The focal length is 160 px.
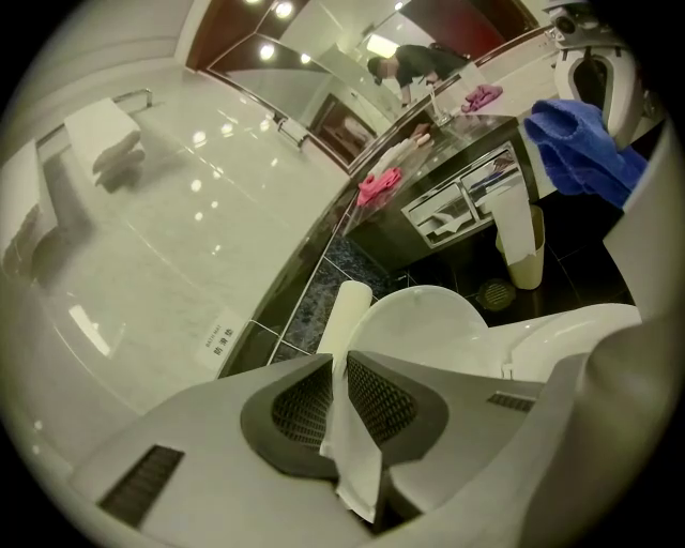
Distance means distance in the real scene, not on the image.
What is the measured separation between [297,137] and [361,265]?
51.3 centimetres

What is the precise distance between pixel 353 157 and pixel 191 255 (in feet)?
2.46

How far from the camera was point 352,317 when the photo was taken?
0.33 m

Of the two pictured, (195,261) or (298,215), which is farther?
(298,215)

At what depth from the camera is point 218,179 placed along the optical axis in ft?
0.97

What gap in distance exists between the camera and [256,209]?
0.34 metres

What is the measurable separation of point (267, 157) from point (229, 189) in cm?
19.5

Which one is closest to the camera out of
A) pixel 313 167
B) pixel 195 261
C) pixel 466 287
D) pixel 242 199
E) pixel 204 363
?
pixel 204 363

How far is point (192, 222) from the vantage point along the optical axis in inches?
9.38

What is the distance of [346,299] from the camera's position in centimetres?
34.8

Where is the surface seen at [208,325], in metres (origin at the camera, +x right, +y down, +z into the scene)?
(-0.212, 0.087, 0.212)

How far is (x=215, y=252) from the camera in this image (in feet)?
0.84

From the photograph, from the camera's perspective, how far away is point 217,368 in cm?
19.7

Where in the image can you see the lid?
[423,320]

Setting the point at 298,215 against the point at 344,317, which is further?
the point at 298,215

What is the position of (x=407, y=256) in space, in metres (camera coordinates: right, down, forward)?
(0.221, -0.051, 0.501)

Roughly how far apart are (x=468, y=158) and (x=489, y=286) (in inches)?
31.87

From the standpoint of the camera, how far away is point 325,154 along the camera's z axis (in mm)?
631

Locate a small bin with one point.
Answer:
[527,273]
